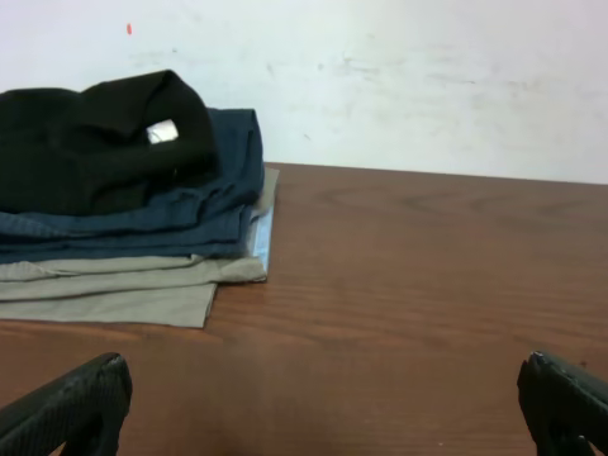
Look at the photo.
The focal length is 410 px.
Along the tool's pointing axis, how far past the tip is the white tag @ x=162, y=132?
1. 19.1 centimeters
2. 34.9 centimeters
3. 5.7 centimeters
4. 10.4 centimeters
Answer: 2. 34.9 centimeters
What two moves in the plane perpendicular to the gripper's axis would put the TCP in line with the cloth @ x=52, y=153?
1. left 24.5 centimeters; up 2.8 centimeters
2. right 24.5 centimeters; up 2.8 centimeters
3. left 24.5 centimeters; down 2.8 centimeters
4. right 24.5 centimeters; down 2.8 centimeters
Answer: 3. left 24.5 centimeters; down 2.8 centimeters
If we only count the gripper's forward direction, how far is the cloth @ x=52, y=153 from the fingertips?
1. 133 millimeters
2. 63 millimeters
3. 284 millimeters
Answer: 3. 284 millimeters
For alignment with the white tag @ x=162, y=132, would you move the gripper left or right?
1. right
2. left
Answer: 2. left
